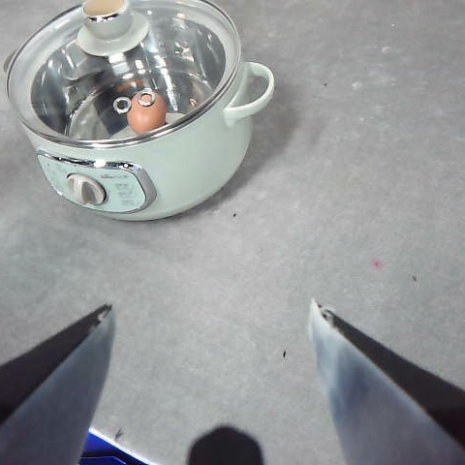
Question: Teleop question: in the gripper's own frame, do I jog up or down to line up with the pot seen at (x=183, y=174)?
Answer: Shift down.

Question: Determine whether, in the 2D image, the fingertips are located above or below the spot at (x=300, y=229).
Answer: The fingertips appear below the spot at (x=300, y=229) in the 2D image.

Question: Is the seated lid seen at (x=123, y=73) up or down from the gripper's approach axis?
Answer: It's up.

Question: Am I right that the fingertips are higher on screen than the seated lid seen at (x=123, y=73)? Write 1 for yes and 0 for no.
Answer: 0.

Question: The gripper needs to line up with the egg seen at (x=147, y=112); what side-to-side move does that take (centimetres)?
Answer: Looks like 7.5 cm to the left.

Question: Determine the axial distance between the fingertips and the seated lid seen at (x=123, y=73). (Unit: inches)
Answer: 16.9 in from the fingertips.

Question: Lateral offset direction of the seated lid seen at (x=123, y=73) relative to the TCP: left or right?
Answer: Left for the seated lid seen at (x=123, y=73).

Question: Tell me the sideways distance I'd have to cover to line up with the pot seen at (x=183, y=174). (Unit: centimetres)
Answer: It comes to 3.5 cm to the left.

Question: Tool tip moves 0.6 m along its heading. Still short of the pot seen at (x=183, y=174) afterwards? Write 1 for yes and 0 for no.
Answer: 0

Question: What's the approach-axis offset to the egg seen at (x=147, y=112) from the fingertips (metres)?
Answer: Approx. 0.357 m.

